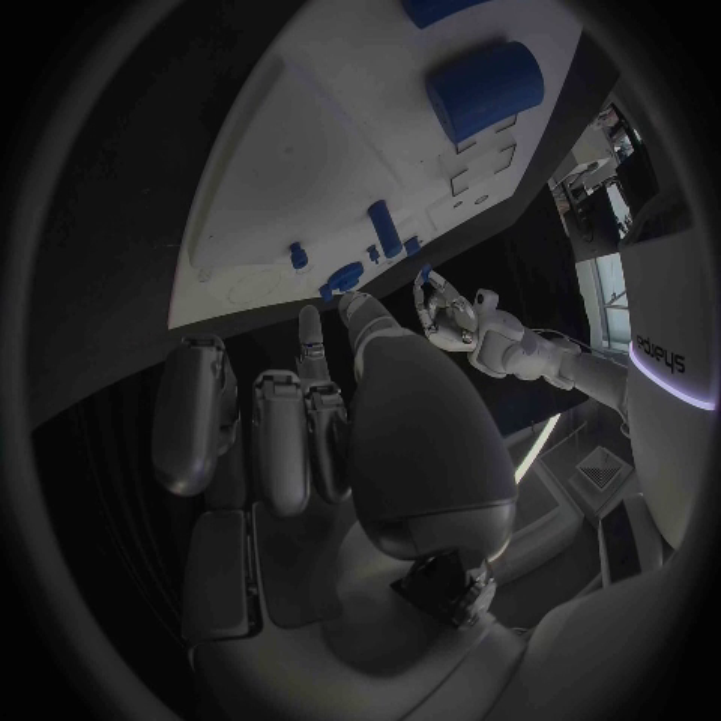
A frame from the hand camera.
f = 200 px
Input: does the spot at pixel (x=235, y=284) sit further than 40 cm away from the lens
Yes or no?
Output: No.
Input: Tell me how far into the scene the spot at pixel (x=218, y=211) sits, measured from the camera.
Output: 8.8 cm.
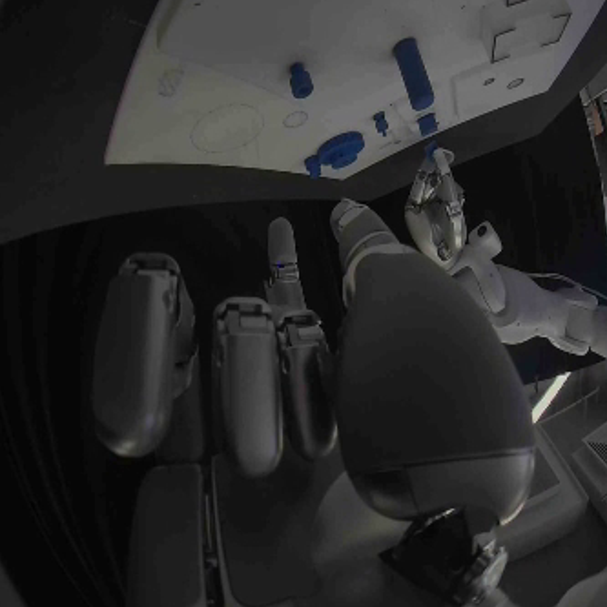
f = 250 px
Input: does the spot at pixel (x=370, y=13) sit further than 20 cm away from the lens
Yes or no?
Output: No.
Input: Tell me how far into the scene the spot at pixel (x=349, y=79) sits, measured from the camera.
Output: 16.6 cm.
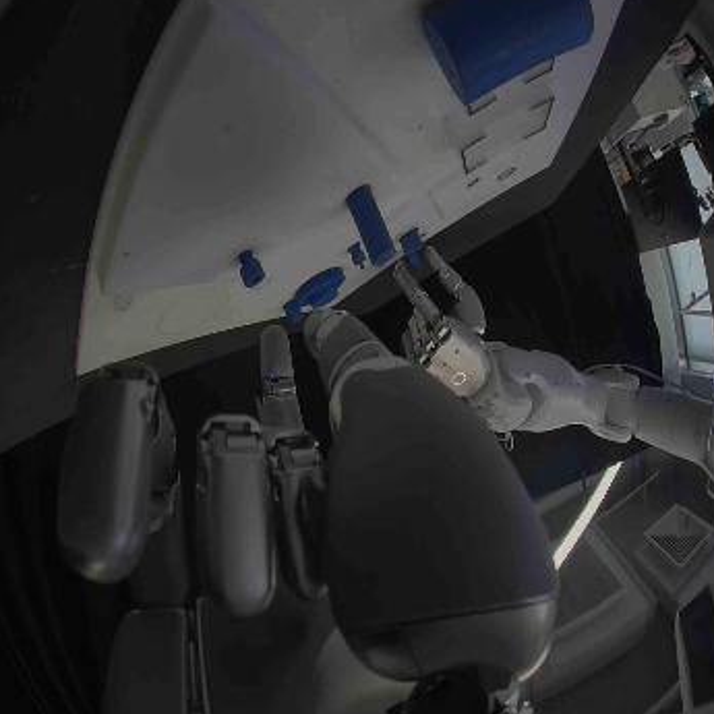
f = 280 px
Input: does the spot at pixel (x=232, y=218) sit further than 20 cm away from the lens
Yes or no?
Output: No.
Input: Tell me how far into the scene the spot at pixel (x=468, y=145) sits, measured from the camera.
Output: 17.0 cm.
